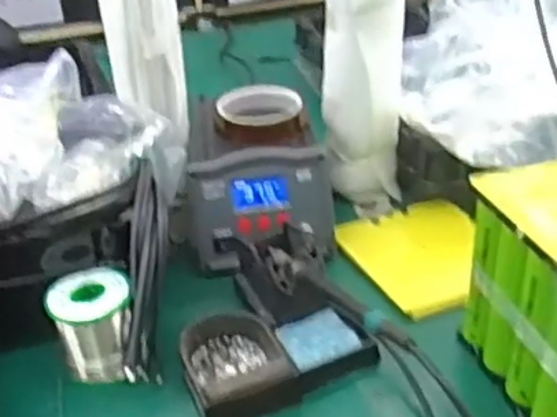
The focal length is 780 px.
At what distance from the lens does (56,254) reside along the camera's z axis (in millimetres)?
653

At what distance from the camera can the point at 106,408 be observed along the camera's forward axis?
1.954ft

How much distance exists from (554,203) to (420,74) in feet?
1.079

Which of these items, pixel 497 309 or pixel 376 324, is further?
pixel 497 309

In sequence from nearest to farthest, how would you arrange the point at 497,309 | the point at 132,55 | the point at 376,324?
the point at 376,324
the point at 497,309
the point at 132,55

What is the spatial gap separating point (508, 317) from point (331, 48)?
1.083 feet

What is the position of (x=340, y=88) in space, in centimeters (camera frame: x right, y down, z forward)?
(6.0, -11.6, 76.5)

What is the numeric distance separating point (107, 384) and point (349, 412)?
0.638 feet

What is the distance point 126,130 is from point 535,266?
0.364 metres

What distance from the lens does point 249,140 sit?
757mm

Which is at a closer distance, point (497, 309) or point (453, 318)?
point (497, 309)

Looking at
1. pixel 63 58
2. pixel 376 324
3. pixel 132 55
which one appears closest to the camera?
pixel 376 324

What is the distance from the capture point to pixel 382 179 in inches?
31.87

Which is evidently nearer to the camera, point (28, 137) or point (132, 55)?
point (28, 137)

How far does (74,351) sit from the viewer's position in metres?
0.614

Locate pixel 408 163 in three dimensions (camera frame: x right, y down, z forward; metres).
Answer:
(0.132, -0.045, 0.807)

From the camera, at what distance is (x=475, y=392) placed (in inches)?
23.26

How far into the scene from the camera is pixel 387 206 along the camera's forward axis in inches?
32.10

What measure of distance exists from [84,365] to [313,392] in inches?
7.40

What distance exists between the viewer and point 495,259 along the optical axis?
1.828 feet

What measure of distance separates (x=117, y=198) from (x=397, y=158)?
31.6 cm

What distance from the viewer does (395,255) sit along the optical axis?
81.4cm

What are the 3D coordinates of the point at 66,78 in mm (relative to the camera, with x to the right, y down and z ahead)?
(-174, -106, 634)
